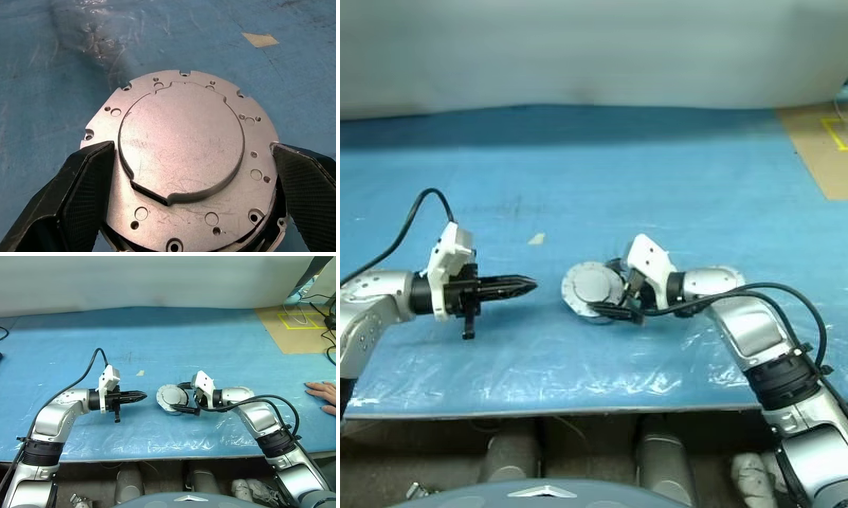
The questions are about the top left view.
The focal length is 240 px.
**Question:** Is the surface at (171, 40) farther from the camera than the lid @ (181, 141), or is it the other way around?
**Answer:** The surface at (171, 40)

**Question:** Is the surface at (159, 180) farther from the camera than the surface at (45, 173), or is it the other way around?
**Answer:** The surface at (45, 173)

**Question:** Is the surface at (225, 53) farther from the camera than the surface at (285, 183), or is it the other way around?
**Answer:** The surface at (225, 53)

